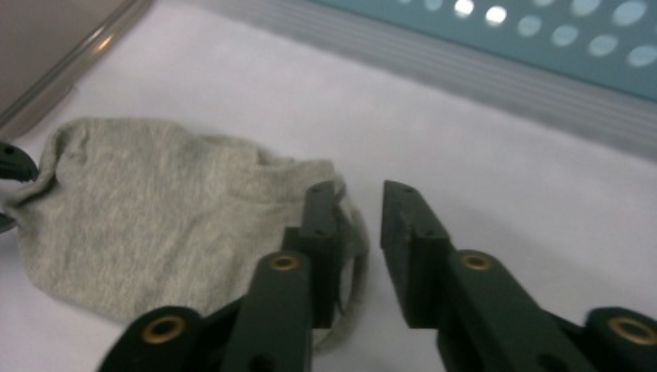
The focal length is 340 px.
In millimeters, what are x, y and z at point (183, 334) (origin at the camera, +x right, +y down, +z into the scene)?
(-23, 24, 54)

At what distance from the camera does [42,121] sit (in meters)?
0.19

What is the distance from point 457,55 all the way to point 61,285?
20.4 centimetres

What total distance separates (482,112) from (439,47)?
0.04m

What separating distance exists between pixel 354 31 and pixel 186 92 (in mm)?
99

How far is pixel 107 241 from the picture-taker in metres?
0.13

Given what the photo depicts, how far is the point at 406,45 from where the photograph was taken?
18.2cm

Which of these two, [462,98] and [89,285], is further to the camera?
[462,98]

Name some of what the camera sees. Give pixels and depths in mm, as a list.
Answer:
- sock [155, 210]: 130 mm

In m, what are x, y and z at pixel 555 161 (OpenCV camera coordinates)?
(0.099, -0.010, 0.145)

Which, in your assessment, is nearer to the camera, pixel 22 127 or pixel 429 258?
pixel 429 258

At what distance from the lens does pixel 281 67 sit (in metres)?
0.18

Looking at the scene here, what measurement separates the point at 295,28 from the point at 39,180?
14.6cm

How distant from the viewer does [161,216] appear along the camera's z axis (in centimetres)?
12.9

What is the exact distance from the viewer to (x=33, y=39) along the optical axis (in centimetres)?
21.5

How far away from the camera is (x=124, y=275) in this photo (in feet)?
0.39

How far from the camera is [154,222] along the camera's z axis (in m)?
0.13

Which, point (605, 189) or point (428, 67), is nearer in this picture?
point (605, 189)
